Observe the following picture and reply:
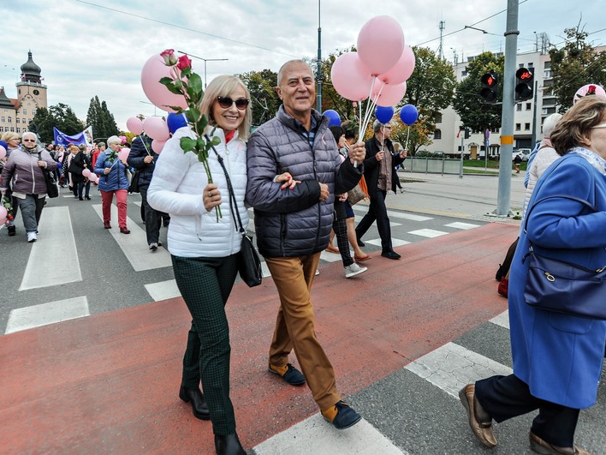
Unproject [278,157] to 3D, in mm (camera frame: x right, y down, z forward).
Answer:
(-142, -410, 2354)

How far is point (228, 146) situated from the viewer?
226 cm

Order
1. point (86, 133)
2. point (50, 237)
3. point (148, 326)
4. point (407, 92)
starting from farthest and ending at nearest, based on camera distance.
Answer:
point (407, 92) > point (86, 133) > point (50, 237) > point (148, 326)

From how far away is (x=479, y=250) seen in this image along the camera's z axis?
6.74 m

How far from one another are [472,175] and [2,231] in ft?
93.9

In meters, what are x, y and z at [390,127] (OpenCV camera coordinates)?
(1.29, -1.47, 5.91)

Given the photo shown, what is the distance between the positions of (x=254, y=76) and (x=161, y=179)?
52.9 meters

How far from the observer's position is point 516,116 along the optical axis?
196 ft

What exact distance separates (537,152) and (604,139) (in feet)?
8.24

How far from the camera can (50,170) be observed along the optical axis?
24.7 feet

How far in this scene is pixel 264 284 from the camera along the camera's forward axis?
196 inches

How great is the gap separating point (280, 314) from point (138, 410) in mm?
1065

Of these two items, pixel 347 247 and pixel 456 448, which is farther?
pixel 347 247

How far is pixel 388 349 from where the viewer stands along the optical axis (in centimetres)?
334

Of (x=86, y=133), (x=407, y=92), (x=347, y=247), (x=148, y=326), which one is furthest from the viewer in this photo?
(x=407, y=92)

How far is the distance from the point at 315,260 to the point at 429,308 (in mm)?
2160

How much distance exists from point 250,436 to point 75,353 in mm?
1847

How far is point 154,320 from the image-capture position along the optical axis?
12.9ft

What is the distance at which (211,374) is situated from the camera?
6.82 feet

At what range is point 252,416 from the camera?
2.48 m

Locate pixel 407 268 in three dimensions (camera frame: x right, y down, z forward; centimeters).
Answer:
(148, 58, 570)

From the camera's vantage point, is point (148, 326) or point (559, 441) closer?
point (559, 441)

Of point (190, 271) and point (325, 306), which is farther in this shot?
point (325, 306)
